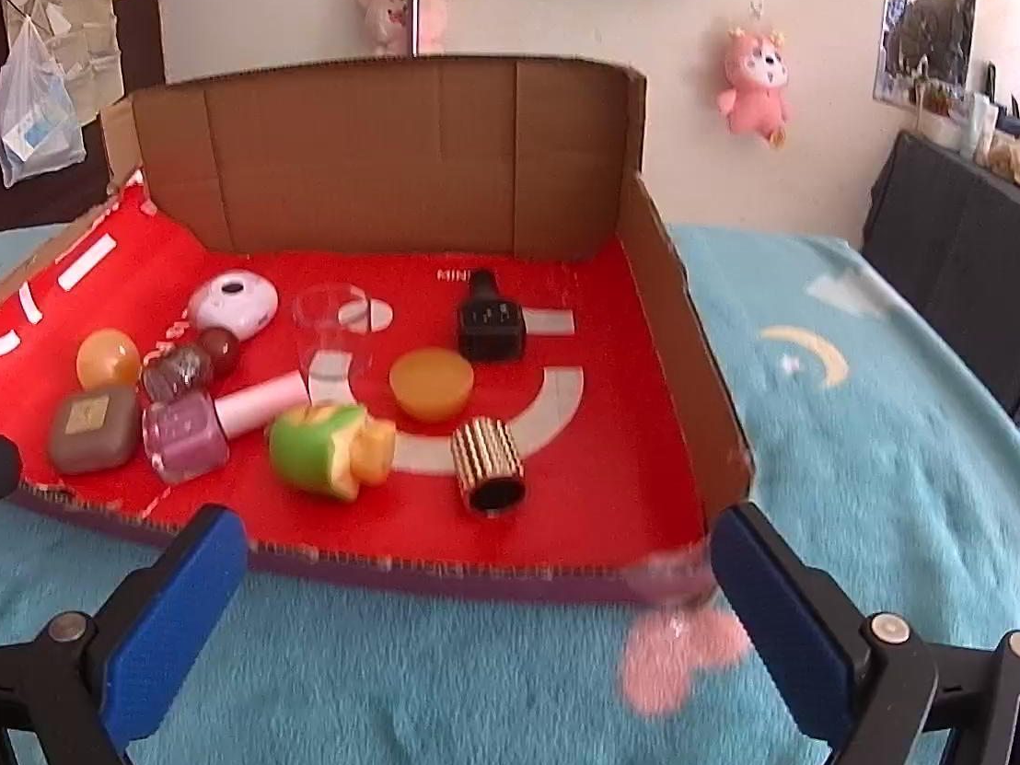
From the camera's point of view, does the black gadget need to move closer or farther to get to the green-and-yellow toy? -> Closer
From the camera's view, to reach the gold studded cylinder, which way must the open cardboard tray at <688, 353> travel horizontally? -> Left
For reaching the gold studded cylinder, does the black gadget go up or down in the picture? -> Down
